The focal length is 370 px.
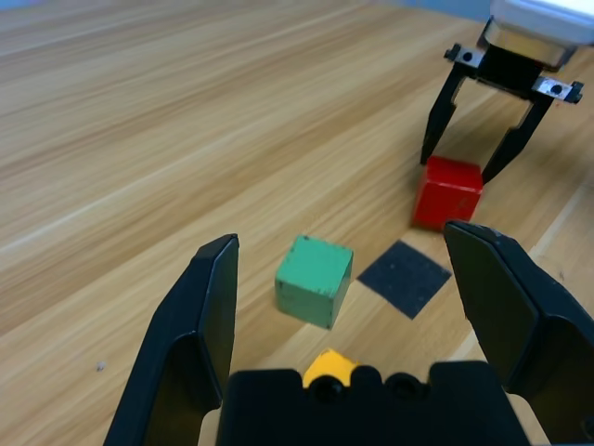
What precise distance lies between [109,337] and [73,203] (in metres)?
0.155

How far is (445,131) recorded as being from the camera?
40.4cm

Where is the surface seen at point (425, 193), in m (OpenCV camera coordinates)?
(0.095, -0.023, 0.273)

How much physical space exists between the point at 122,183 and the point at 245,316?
0.197m

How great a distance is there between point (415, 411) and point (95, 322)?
24.8 centimetres

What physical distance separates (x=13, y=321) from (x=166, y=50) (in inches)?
17.98

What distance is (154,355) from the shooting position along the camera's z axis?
0.072m

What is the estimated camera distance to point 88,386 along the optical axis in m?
0.216

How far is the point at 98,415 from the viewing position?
0.669 ft

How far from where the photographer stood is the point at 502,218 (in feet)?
1.016

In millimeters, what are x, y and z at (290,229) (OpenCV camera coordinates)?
(-6, 5, 306)

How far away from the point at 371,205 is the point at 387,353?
0.452 feet

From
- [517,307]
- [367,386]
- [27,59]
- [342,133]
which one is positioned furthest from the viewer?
[27,59]

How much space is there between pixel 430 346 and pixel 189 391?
189 mm

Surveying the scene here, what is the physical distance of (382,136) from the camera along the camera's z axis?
0.401m

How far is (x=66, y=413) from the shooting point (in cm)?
20.5

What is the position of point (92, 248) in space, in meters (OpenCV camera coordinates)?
(-0.165, 0.020, 0.293)

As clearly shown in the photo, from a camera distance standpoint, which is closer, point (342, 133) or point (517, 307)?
point (517, 307)

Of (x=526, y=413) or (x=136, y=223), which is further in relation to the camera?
(x=136, y=223)

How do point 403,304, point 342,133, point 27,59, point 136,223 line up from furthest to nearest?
point 27,59 → point 342,133 → point 136,223 → point 403,304

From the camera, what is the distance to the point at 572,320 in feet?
0.235

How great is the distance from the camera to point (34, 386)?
21.7 centimetres

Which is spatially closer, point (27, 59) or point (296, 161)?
point (296, 161)
